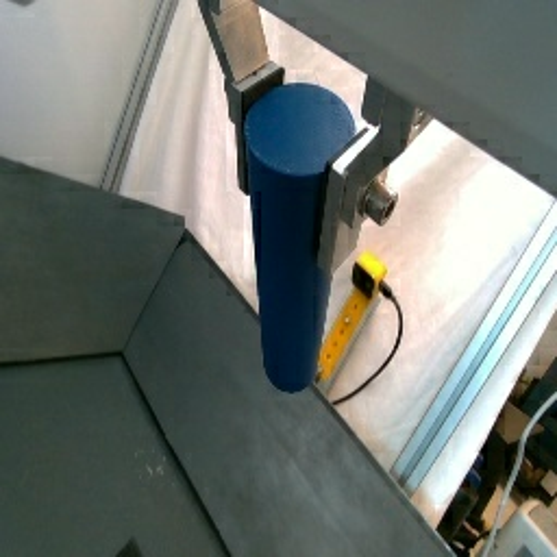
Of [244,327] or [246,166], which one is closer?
[246,166]

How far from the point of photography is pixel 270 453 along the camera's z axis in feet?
1.583

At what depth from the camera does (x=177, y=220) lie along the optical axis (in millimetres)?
694

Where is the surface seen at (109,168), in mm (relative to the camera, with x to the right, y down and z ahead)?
(-475, -247, 992)

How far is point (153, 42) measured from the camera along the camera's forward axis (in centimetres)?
92.1

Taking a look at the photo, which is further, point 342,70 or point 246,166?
point 342,70

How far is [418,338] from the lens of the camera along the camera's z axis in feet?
1.776

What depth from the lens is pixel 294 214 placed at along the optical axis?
0.400ft

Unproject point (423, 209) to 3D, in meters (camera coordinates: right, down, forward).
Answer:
(0.248, -0.088, 0.557)

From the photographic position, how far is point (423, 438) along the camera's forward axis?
1.651ft

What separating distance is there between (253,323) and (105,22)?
0.737m

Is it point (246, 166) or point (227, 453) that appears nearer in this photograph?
point (246, 166)

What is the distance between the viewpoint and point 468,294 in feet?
1.668

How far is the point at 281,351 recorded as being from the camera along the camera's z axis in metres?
0.187

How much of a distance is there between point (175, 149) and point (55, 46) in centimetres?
33.6

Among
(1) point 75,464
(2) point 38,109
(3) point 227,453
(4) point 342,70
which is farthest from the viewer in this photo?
(2) point 38,109

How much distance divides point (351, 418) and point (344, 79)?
1.617ft

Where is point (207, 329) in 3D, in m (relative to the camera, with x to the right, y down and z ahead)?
(-0.110, 0.062, 0.584)

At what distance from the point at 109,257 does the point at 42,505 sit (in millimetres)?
297

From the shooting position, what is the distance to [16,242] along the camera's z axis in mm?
456

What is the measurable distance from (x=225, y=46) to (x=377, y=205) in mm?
67

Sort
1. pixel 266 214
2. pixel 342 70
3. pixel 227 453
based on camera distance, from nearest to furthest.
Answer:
pixel 266 214 → pixel 227 453 → pixel 342 70

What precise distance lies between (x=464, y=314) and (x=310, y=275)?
45.7 cm
